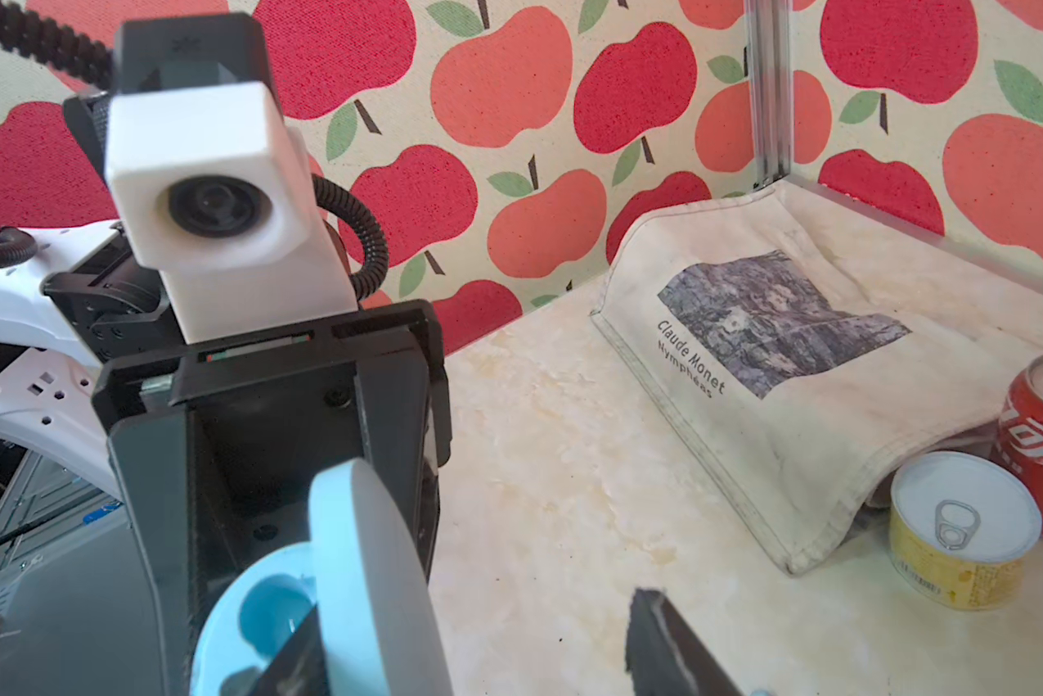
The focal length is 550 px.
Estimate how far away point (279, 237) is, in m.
0.11
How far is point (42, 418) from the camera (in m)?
0.37
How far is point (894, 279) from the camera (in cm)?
59.4
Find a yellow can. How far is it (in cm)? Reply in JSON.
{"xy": [967, 517], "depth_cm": 35.3}
